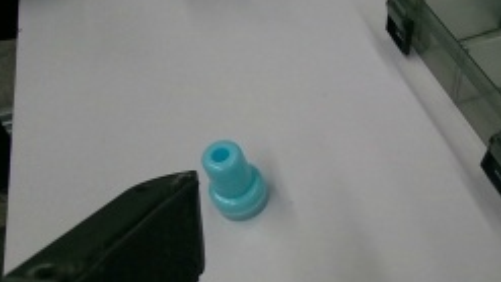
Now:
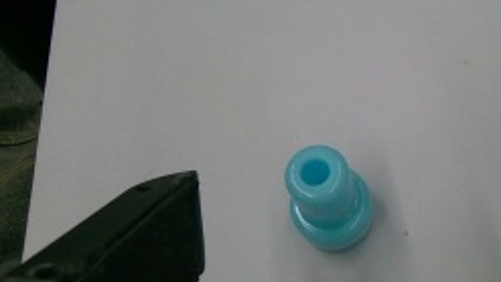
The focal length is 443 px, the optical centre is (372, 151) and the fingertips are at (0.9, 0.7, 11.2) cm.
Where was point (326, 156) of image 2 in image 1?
[227, 146]
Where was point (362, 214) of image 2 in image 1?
[256, 187]
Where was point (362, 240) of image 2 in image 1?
[259, 211]
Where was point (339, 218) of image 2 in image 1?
[240, 189]
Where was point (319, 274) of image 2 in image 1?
[228, 238]
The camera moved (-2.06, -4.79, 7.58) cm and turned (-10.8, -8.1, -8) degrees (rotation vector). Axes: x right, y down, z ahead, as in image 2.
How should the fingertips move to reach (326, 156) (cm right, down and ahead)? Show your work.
In image 1: (227, 146)
Lens distortion: small
Without the rotation = (227, 146) rotated by (10.8, 8.1, 8) degrees = (299, 47)
Shift in y = 47 - 156 = -109 px
Pixels from centre = 47 - 151 = -104 px
Depth = (focal length * move down - pixels from centre * move ahead) / shift = (443 * (-4.79) - (-104) * 7.58) / (-109) = (-2121.97 - (-788.32)) / (-109) = -1333.65 / (-109) = 12.2 cm
Right of the camera = (x - centre x) * depth / focal length = (326 - 372) * 12.2 / 443 = -1.3 cm
Down from the camera = (y - centre y) * depth / focal length = (156 - 151) * 12.2 / 443 = 0.1 cm
Offset = (right, down, depth) - fingertips = (-1.3, 0.1, 12.2) - (0.9, 0.7, 11.2) = (-2.2, -0.6, 1.0) cm
Would the fingertips close on that exact spot? maybe
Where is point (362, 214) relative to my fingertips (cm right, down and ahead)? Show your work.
In image 1: (256, 187)
Lens distortion: small
Without the rotation = (256, 187) rotated by (10.8, 8.1, 8) degrees = (322, 92)
Shift in y = 92 - 214 = -122 px
Pixels from centre = 92 - 151 = -59 px
Depth = (focal length * move down - pixels from centre * move ahead) / shift = (443 * (-4.79) - (-59) * 7.58) / (-122) = (-2121.97 - (-447.22)) / (-122) = -1674.75 / (-122) = 13.7 cm
Right of the camera = (x - centre x) * depth / focal length = (362 - 372) * 13.7 / 443 = -0.3 cm
Down from the camera = (y - centre y) * depth / focal length = (214 - 151) * 13.7 / 443 = 1.9 cm
Offset = (right, down, depth) - fingertips = (-0.3, 1.9, 13.7) - (0.9, 0.7, 11.2) = (-1.2, 1.2, 2.5) cm
Would the fingertips close on that exact spot? no
